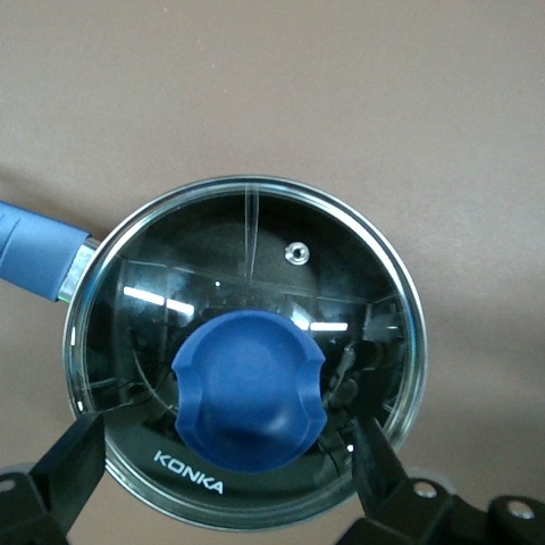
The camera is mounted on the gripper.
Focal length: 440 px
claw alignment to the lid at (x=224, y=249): Left: 0.005 metres, then up: 0.071 metres
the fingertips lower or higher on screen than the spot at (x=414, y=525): Higher
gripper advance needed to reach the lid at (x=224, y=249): 0.046 metres
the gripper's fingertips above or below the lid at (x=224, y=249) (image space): Below
